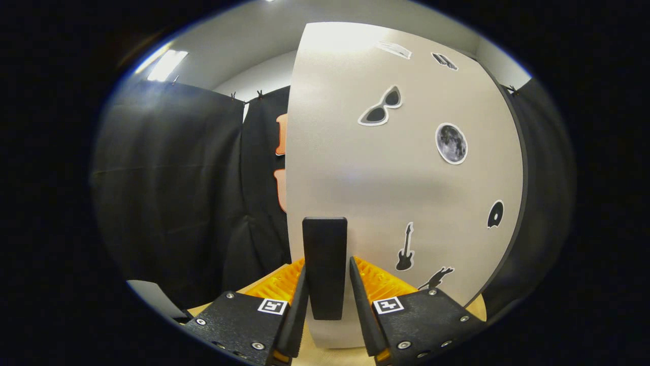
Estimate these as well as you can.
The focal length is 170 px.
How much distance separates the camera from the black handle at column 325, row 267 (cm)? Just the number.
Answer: 12.0
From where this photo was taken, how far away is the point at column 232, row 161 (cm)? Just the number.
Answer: 90.1
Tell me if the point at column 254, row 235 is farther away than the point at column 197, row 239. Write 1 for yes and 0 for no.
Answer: 1
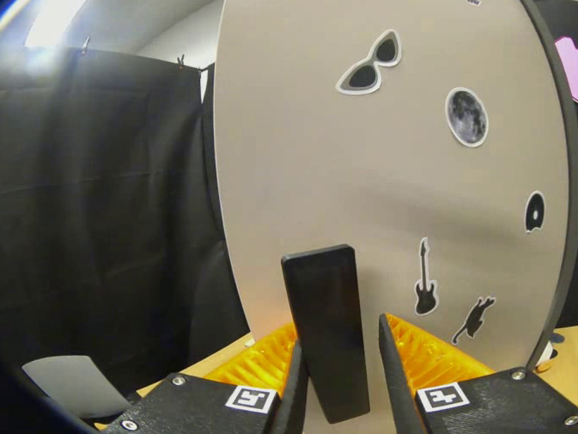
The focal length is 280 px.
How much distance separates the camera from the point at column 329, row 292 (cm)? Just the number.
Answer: 12.1
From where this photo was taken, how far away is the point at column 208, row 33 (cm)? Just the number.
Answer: 146.8
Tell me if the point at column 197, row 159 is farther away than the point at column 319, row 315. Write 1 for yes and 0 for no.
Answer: 1
